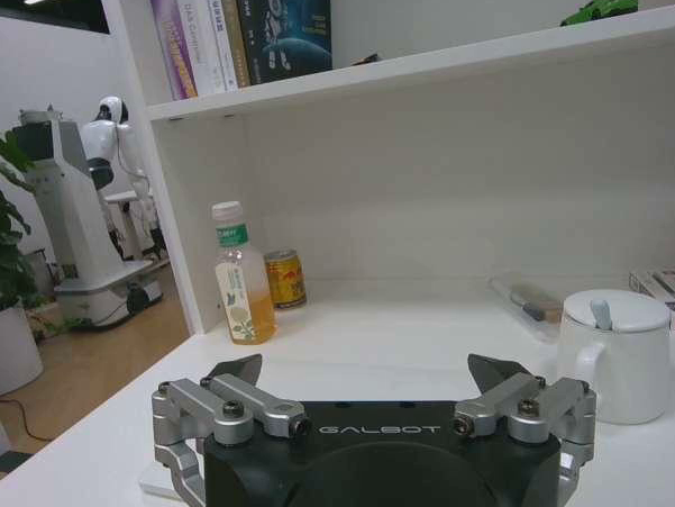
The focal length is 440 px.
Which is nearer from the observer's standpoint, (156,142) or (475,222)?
(156,142)

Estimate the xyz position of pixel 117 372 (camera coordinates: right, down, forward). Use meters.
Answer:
(-1.106, 0.598, 2.206)

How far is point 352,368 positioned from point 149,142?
0.410 metres

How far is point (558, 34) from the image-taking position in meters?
0.413

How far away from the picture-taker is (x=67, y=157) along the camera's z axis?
8.386ft

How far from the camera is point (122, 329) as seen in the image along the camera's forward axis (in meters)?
2.746

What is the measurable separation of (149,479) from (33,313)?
10.622 feet

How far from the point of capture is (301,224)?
0.842 meters

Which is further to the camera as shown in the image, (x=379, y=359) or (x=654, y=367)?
(x=379, y=359)

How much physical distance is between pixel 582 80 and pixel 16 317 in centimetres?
257.0

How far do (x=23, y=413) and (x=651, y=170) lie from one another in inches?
96.90

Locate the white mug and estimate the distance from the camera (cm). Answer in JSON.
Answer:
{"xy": [611, 358], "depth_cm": 36.6}

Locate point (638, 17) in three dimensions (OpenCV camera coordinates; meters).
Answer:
(0.268, -0.210, 0.390)

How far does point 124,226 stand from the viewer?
3.698m

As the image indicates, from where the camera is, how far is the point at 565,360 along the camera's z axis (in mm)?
410

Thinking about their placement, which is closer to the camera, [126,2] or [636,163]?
[126,2]

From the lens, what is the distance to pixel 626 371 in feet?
1.198

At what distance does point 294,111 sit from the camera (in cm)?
77.7
